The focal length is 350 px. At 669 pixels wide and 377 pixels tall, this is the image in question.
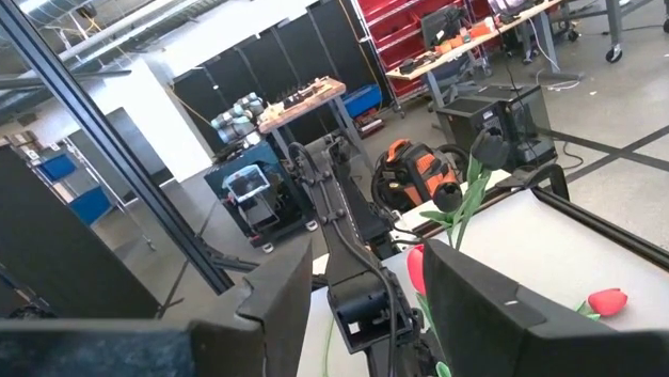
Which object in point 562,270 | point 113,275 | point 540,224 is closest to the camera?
point 562,270

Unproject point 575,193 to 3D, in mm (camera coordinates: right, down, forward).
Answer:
(1384, 31, 1947)

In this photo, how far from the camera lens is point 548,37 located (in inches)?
131.24

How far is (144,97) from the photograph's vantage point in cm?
457.7

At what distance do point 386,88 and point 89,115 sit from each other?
4.11 m

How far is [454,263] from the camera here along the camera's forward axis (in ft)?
0.28

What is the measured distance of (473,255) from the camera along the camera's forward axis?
2.314 feet

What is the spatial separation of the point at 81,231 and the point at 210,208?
1.64 m

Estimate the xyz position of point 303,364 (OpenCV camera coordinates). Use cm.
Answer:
(-6.1, 34.7, 67.3)

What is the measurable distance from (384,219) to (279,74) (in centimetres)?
395.9

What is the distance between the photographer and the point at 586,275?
0.56 meters

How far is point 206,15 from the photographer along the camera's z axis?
4387 mm

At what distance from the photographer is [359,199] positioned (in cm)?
70.0

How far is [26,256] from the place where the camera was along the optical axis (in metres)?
2.18

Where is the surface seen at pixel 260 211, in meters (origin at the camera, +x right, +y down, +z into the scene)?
(-0.636, 0.203, 2.980)

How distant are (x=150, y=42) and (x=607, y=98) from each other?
5042 millimetres

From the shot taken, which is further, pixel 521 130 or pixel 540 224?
pixel 521 130

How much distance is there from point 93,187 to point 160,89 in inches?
60.42

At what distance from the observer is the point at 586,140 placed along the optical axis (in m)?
2.33

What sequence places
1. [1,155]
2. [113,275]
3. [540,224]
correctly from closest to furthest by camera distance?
[540,224] < [1,155] < [113,275]

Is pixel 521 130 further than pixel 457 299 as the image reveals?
Yes

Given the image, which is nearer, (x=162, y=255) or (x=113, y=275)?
(x=113, y=275)

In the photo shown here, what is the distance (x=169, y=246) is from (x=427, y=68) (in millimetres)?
3488
